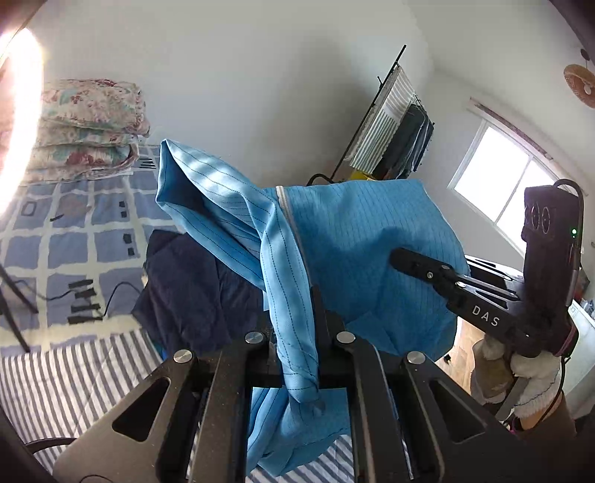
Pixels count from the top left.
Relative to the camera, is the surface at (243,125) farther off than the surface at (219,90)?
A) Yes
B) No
A)
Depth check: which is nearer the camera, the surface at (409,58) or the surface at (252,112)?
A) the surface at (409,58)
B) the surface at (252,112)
B)
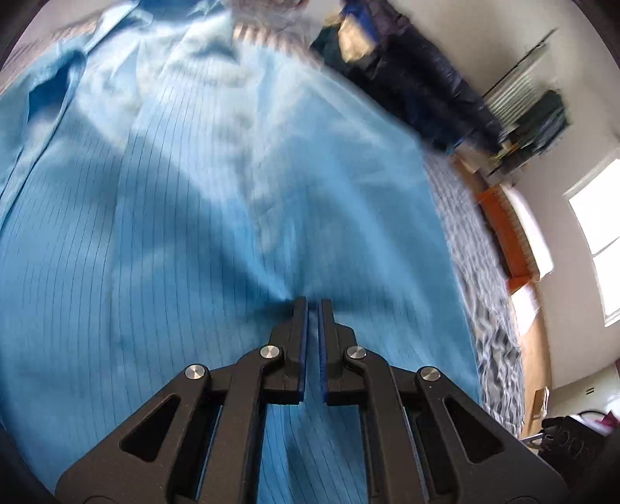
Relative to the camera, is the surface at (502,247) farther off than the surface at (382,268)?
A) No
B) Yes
B)
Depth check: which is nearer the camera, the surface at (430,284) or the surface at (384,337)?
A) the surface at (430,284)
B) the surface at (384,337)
B)
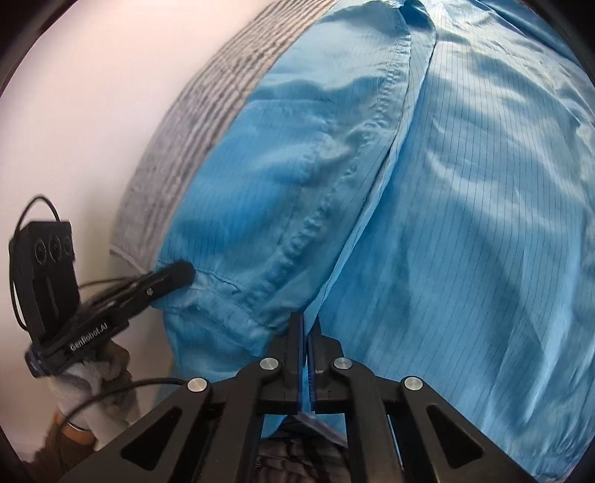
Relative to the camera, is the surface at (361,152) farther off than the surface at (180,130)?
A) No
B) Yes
A)
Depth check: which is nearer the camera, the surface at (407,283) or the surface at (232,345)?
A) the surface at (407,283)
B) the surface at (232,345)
A)
